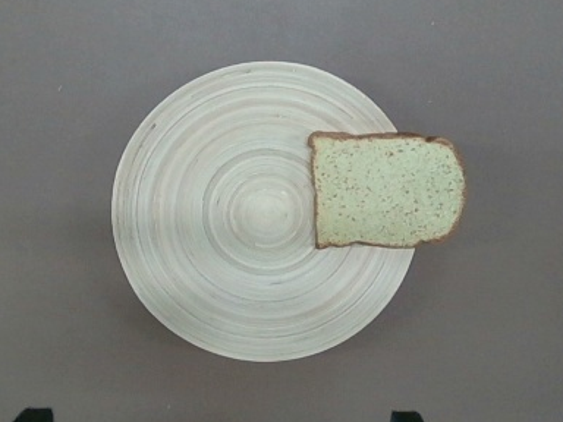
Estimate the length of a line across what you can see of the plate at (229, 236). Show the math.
True size ≈ 29.7 cm
Edges: (235, 66), (281, 361)
Size in the image = √((281 − 235)² + (361 − 66)²) = 299 px
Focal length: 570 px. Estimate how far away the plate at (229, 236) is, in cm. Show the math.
Distance = focal length × true size / size in the image = 570 × 29.7 / 299 = 56.6 cm
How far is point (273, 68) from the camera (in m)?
0.52
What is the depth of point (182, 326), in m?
0.57
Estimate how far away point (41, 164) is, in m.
0.57
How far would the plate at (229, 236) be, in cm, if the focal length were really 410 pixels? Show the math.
Distance = focal length × true size / size in the image = 410 × 29.7 / 299 = 40.7 cm
